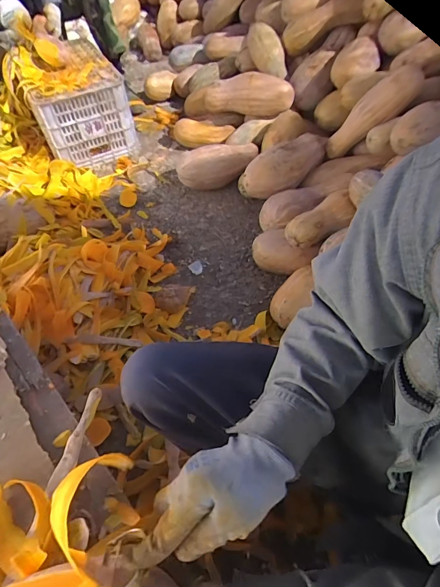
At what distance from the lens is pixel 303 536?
2.287 ft

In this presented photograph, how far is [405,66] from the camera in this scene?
3.192 ft

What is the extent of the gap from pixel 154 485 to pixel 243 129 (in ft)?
3.819

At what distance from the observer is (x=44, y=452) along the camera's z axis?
1.737 feet

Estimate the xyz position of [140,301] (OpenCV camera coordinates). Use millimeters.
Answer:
(-232, 23, 1046)

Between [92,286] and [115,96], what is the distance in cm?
70.4

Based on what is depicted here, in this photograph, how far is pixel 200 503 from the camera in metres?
0.306

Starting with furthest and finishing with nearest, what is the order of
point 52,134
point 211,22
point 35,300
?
point 211,22
point 52,134
point 35,300

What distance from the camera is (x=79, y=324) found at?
95.0 cm

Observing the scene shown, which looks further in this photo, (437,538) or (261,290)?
(261,290)

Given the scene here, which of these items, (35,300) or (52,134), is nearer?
(35,300)

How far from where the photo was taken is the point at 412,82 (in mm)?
985

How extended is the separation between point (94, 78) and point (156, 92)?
28.2 cm

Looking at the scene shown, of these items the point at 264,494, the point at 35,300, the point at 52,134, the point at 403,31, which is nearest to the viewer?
the point at 264,494

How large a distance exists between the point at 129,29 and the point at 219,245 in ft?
3.654

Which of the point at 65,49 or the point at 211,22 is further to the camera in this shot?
the point at 211,22

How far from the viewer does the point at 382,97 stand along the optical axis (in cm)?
101.8

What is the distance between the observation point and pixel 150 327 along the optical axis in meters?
1.027

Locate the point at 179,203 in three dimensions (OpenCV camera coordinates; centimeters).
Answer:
(-14.9, -33.0, 131.9)

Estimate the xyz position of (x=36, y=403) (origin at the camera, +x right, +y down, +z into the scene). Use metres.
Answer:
(-0.306, 0.183, 0.597)

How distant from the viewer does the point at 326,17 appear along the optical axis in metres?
1.233

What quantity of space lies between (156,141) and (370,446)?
1314 millimetres

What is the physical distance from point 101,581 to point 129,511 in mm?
176
